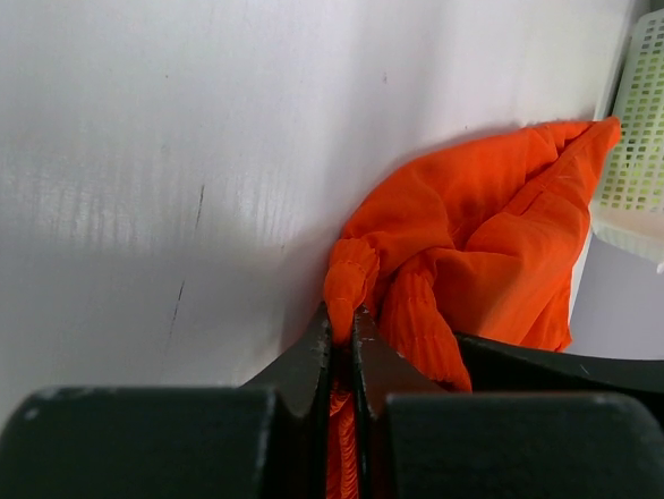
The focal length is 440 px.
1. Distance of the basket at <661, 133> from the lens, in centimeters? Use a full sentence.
The range from the camera to the basket at <661, 133> is 51.9 cm.
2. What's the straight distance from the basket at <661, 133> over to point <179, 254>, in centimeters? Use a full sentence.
In the real scene, the basket at <661, 133> and point <179, 254> are separated by 61.2 cm, point to point.
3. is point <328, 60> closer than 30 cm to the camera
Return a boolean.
True
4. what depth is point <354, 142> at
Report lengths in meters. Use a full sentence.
The range from the camera to point <354, 142> is 0.156 m.
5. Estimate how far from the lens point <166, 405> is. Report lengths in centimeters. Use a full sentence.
The camera is separated from point <166, 405> by 3.5 cm.
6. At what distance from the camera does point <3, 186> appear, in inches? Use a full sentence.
Point <3, 186> sits 3.1 in from the camera.
